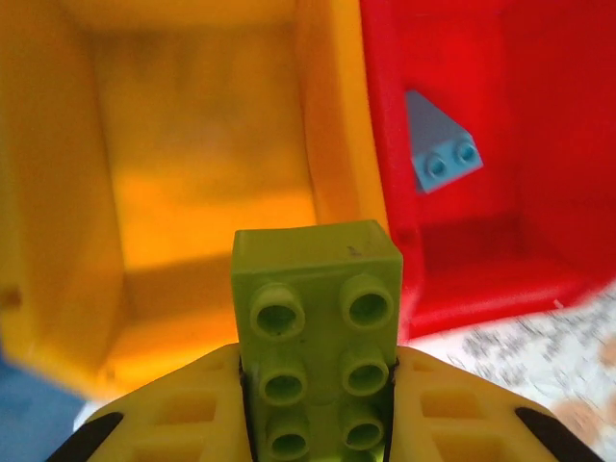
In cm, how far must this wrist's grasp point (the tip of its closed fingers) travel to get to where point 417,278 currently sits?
5.2

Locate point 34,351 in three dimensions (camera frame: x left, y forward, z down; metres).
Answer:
(0.083, 0.111, 0.036)

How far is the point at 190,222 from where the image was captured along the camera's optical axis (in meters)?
0.19

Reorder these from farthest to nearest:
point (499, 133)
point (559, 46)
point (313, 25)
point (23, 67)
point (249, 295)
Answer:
point (499, 133), point (559, 46), point (313, 25), point (23, 67), point (249, 295)

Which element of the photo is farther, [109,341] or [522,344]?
[522,344]

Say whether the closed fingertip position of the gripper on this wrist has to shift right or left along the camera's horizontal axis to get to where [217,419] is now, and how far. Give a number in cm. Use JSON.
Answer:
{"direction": "left", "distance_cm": 1.7}

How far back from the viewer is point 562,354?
22.9cm

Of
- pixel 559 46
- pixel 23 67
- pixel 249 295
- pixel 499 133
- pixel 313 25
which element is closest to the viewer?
pixel 249 295

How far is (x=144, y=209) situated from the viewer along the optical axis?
0.18 meters

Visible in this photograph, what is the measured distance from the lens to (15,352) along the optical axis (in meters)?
0.11

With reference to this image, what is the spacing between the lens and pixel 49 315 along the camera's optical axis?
11.7cm

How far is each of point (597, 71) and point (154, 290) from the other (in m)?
0.23

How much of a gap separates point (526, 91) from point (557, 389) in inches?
7.04

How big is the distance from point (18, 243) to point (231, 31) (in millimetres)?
137

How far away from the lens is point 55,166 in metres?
0.13

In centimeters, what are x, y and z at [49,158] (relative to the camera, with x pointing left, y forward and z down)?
(9.0, 12.7, -2.5)

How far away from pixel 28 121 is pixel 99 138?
56 mm

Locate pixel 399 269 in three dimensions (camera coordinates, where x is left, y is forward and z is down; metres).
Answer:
(-0.016, 0.067, 0.007)

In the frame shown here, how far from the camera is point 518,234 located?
0.717 feet

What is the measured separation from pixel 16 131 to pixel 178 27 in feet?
0.33

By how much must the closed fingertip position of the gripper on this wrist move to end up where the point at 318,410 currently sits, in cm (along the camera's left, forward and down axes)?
(0.0, -1.8, 0.2)

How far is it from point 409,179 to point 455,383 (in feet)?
0.24

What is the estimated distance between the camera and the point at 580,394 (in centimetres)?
23.2

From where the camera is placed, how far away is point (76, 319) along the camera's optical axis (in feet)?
0.43

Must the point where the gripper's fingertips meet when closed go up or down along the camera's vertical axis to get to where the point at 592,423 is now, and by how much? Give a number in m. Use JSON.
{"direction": "down", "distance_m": 0.086}

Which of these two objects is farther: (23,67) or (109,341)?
(109,341)
